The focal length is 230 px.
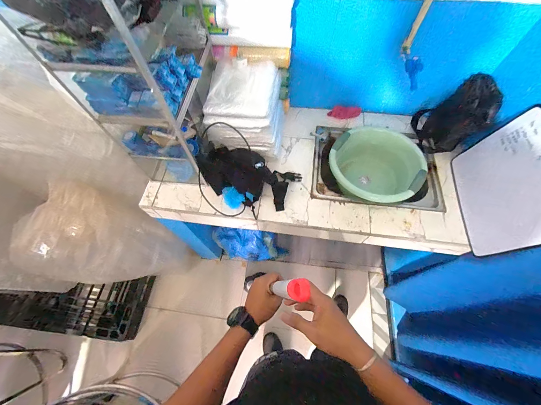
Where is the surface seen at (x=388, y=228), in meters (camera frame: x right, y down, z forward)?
(0.414, 0.093, 0.799)

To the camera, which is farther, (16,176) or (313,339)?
(16,176)

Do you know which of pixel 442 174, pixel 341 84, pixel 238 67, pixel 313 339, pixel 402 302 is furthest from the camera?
pixel 402 302

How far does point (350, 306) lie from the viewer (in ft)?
4.702

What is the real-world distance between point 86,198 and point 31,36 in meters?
0.589

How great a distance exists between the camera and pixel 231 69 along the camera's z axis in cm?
78.5

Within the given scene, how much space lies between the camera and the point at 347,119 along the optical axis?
3.298 ft

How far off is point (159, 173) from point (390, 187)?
3.122 feet

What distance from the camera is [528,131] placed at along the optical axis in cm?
65.6

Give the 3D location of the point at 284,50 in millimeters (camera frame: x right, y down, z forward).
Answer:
(49, -527, 784)

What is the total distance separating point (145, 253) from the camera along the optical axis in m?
1.139

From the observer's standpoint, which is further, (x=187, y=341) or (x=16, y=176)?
(x=187, y=341)

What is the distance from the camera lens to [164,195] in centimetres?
87.5

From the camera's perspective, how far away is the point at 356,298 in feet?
4.781

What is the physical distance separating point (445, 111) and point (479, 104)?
0.102 m

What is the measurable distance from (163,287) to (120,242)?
54.6cm

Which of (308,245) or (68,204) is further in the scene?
(308,245)

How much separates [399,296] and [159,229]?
1353 millimetres

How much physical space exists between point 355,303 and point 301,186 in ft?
3.258

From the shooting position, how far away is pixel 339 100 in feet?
3.419

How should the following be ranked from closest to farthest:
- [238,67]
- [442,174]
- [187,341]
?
[238,67]
[442,174]
[187,341]

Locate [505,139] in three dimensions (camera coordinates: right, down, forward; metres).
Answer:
(0.738, -0.199, 0.714)

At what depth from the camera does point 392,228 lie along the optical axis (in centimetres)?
79.8
